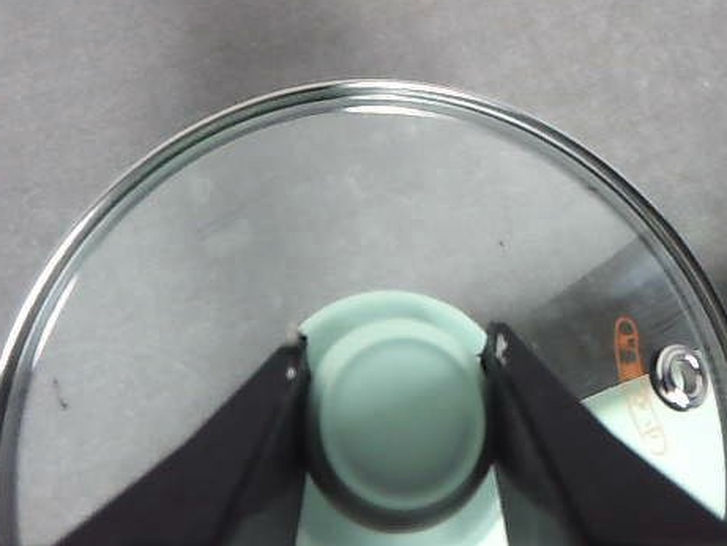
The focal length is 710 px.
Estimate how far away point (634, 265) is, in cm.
15.7
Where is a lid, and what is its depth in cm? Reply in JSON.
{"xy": [303, 201], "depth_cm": 17.1}
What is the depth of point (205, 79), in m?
0.404
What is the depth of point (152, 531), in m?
0.070
